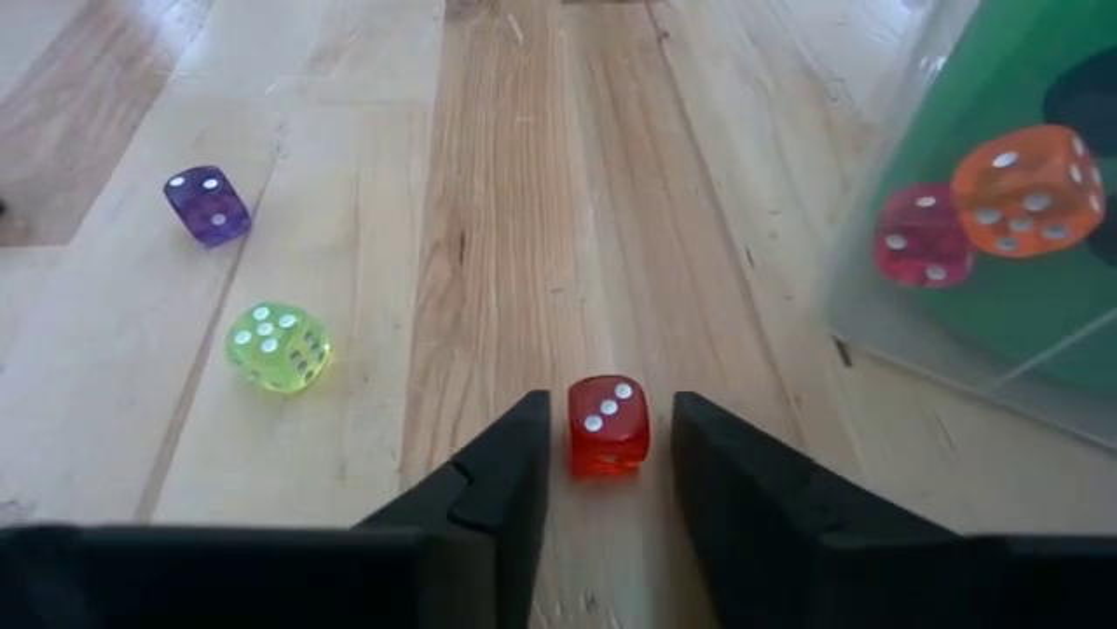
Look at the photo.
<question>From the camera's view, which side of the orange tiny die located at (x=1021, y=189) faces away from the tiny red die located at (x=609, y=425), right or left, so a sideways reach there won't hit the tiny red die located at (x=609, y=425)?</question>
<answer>Right</answer>
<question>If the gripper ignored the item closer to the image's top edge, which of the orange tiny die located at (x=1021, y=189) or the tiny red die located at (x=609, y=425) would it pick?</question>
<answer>The tiny red die</answer>
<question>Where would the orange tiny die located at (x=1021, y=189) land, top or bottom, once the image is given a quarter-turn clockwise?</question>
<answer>Bottom</answer>
